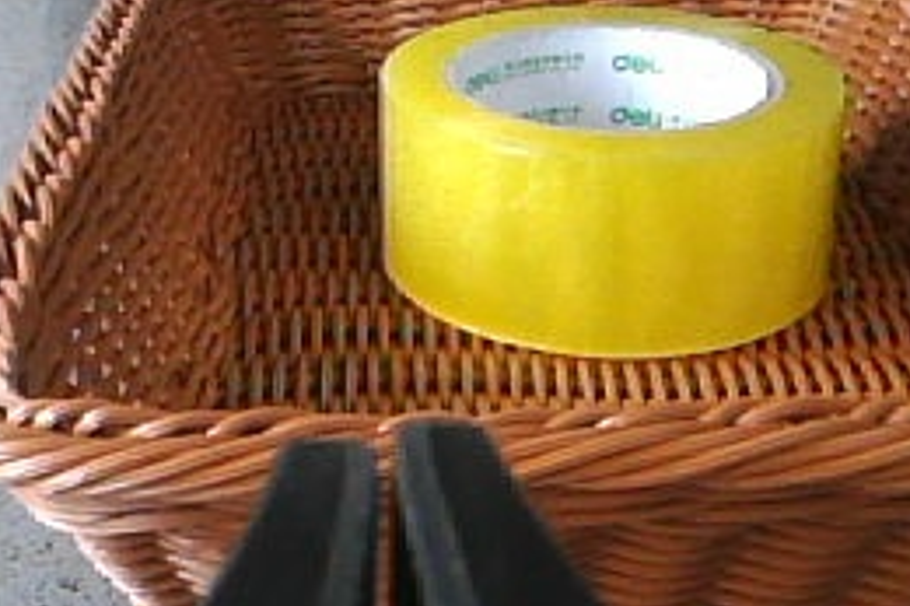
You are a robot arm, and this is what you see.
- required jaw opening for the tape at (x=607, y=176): 10.7cm
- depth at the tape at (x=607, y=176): 37.2cm
